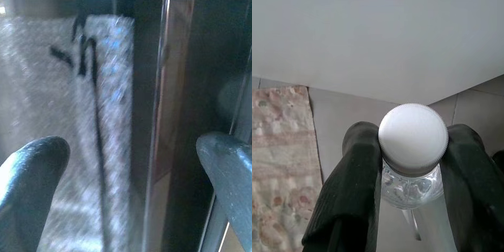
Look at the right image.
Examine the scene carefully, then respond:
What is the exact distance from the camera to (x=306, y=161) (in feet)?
2.153

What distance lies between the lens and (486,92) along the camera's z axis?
2.049ft

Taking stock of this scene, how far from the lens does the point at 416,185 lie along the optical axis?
113mm

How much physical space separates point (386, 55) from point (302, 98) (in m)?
0.479

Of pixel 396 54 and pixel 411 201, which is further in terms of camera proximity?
pixel 396 54

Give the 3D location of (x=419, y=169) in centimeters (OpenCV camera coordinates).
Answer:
(1.6, 1.6, 8.0)

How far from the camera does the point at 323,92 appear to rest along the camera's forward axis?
65.3cm

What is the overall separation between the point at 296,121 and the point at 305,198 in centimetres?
22.8

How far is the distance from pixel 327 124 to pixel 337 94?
0.311 feet

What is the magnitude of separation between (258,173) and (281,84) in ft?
0.880

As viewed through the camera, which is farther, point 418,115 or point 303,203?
point 303,203

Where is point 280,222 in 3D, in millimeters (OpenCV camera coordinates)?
(-284, 283, 658)

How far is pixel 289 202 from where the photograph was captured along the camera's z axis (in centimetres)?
65.7

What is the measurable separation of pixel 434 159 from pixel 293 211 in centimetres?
68.1

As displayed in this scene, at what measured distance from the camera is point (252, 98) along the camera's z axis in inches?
25.93

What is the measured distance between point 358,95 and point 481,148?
1.860 ft

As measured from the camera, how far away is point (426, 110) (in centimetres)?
8.4

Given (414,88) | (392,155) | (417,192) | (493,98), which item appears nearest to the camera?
(392,155)

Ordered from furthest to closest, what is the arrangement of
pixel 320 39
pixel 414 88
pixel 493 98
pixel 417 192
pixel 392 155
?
pixel 493 98, pixel 414 88, pixel 320 39, pixel 417 192, pixel 392 155

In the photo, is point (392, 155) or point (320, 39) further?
point (320, 39)

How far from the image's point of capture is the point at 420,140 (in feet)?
0.265

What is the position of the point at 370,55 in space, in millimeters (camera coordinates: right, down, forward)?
(-8, -79, 243)

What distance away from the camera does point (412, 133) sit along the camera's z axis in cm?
8.2
